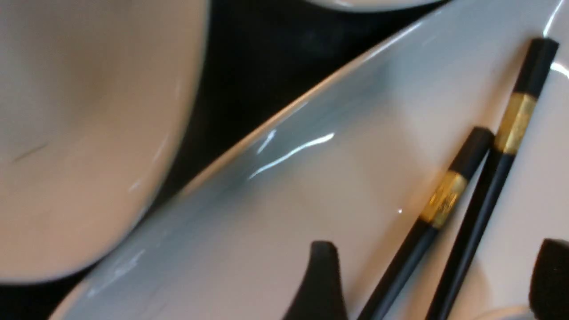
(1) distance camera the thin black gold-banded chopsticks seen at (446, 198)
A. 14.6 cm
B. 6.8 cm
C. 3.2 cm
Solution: A
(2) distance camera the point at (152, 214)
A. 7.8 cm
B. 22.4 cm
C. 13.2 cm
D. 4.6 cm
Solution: C
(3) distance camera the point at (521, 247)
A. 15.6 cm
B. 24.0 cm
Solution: A
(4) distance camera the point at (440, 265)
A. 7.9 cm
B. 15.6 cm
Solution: B
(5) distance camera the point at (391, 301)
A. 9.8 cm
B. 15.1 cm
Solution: B
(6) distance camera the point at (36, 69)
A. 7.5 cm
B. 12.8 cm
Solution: B
